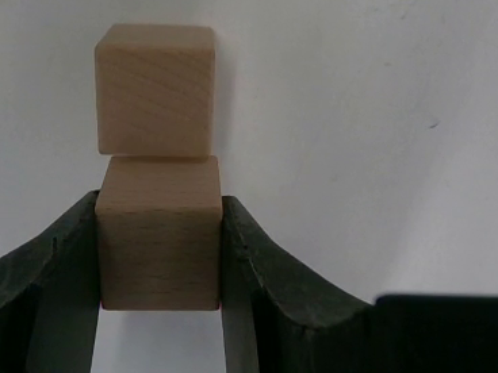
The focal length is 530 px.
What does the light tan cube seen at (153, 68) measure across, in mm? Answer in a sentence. Side to side, the width of the light tan cube seen at (153, 68) is about 30 mm.
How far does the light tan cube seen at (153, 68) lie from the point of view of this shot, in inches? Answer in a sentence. The light tan cube seen at (153, 68) lies at roughly 5.2 in from the camera.
